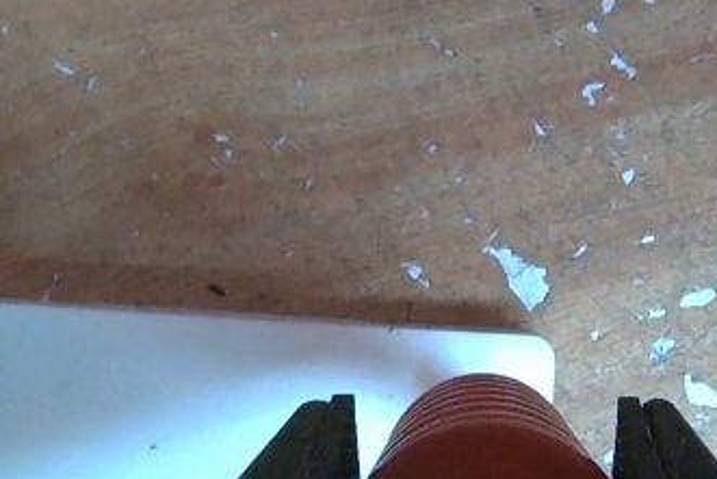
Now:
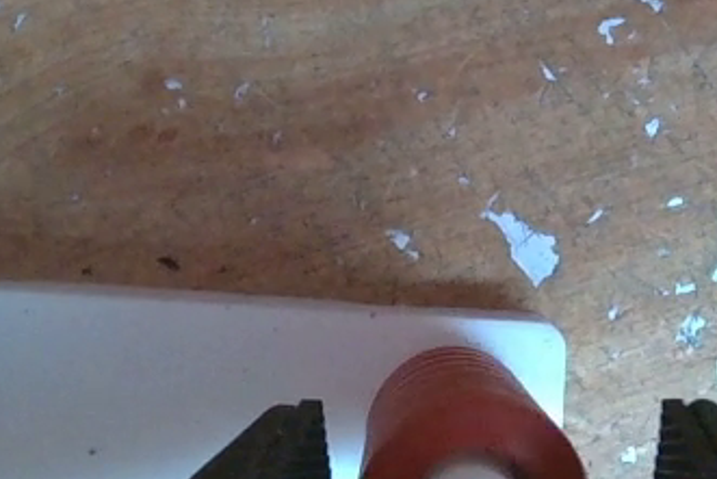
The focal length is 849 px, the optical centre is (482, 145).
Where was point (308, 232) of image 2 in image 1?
[335, 264]
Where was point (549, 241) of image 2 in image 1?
[540, 272]
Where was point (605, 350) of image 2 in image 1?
[589, 366]
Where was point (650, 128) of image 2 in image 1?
[627, 177]
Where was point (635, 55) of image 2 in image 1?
[613, 114]
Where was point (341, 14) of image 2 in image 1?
[364, 78]
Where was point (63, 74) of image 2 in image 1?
[128, 129]
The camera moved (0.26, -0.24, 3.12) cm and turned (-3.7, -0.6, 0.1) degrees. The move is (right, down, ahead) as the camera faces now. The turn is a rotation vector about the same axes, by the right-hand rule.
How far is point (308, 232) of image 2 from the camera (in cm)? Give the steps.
In image 1: (335, 264)
Lens distortion: small
With the camera's turn undone = (335, 264) rotated by (3.7, 0.6, -0.1) degrees = (345, 209)
Parallax in x = 345 − 308 = 37 px
Pixels from centre = 345 − 482 = -137 px
Depth = (focal length × move right − pixels from centre × move ahead) ÷ parallax = (849 × 0.26 − (-137) × 3.12) ÷ 37 = (220.74 − (-427.44)) ÷ 37 = 648.18 ÷ 37 = 17.5 cm
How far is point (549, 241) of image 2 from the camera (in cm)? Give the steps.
In image 1: (540, 272)
Lens distortion: small
With the camera's turn undone = (540, 272) rotated by (3.7, 0.6, -0.1) degrees = (549, 216)
Parallax in y = 216 − 241 = -25 px
Pixels from centre = 216 − 145 = 71 px
Depth = (focal length × move down − pixels from centre × move ahead) ÷ parallax = (849 × (-0.24) − 71 × 3.12) ÷ (-25) = (-203.76 − 221.52) ÷ (-25) = -425.28 ÷ (-25) = 17.0 cm
